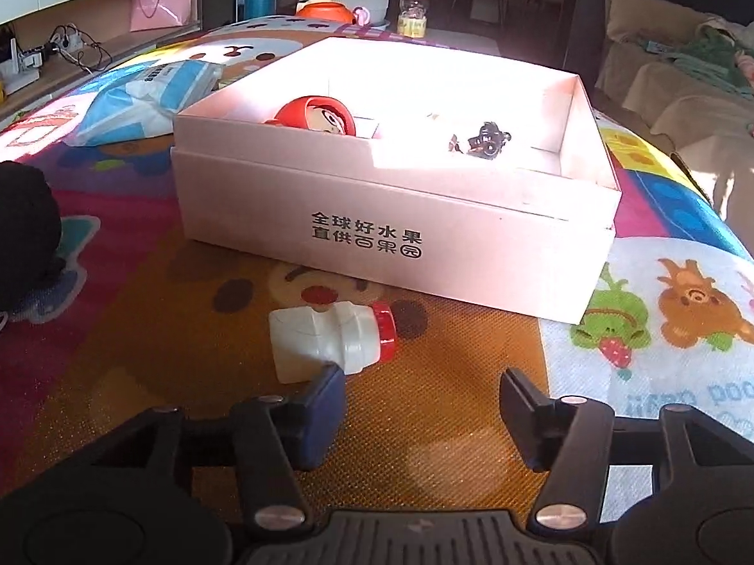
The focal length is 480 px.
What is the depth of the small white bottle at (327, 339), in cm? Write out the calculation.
Physical size: about 3.6 cm
Edge pixels: (272, 348), (380, 332)
Apparent size = sqrt((380 - 272)^2 + (348 - 332)^2) = 109 px
Distance = focal length * physical size / apparent size = 480 * 3.6 / 109 = 15.9 cm
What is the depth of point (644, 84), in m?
1.350
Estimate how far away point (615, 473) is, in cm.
14.2
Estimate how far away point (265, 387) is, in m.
0.166
